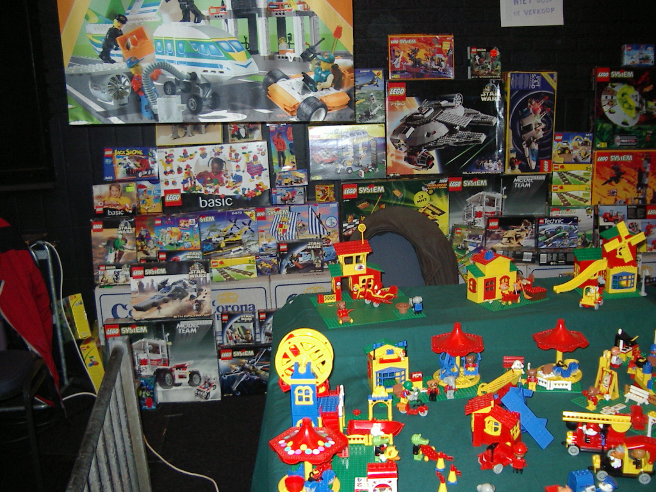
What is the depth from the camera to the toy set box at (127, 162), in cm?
326.5
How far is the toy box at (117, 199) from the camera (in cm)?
320.9
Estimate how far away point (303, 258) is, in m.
3.139
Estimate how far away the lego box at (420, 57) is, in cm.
334.9
